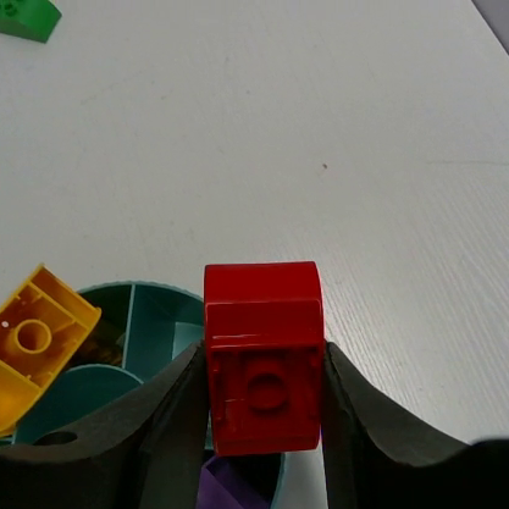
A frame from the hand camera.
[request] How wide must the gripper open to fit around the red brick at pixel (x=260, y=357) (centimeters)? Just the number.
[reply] 3.2
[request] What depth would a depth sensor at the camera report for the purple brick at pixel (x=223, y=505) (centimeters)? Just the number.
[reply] 19.1
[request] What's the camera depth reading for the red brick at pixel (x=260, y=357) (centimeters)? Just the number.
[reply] 13.1
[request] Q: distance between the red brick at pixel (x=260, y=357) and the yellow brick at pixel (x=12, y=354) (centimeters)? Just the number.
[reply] 10.8
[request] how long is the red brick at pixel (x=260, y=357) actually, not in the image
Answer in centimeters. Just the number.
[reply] 5.5
